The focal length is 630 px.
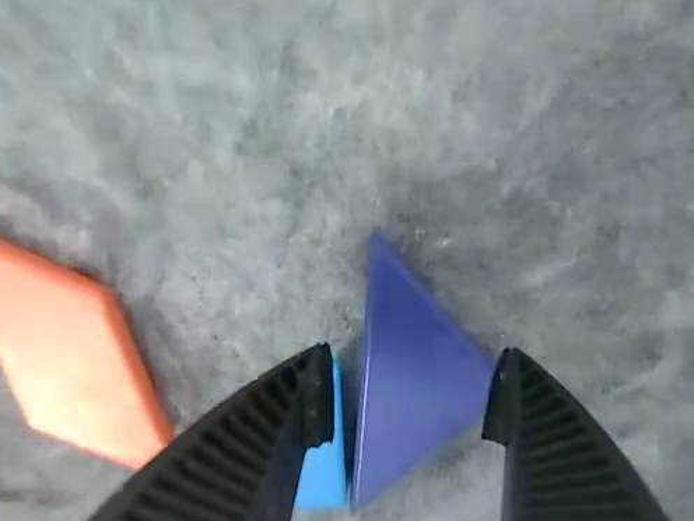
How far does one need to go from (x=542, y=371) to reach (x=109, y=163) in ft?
0.341

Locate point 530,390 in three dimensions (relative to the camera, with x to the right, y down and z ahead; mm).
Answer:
(34, 24, 115)

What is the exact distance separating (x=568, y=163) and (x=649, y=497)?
79mm

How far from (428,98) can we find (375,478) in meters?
0.088

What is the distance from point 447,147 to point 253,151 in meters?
0.044

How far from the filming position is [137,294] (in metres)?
0.149

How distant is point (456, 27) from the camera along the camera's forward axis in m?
0.141

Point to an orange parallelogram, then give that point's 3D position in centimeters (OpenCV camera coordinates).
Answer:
(55, 345), at (-6.3, 1.8, 14.1)

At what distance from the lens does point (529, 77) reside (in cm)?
14.1

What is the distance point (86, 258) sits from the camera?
0.148m

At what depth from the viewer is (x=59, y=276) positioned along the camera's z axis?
140 mm

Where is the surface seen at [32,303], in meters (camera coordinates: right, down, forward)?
(-0.067, 0.009, 0.140)

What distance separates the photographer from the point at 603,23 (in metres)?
0.139

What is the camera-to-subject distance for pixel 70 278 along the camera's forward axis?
142 mm

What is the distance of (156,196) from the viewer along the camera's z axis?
0.147 m

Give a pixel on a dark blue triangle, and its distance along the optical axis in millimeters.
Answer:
[412,364], 142 millimeters
